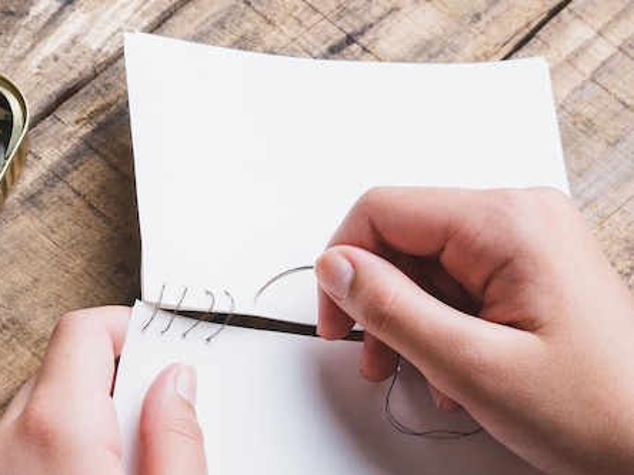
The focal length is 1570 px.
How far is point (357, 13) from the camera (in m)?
0.710
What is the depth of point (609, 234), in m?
0.656
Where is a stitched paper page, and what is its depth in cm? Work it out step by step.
Location: (306, 154)
Edge pixels: (139, 193), (550, 103)
Size in the image = √((550 - 139)² + (193 - 103)²) = 421 px
Actual size ≈ 17.7 cm
Distance = focal length · actual size / size in the image = 1570 · 17.7 / 421 = 66.0 cm
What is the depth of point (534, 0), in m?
0.719
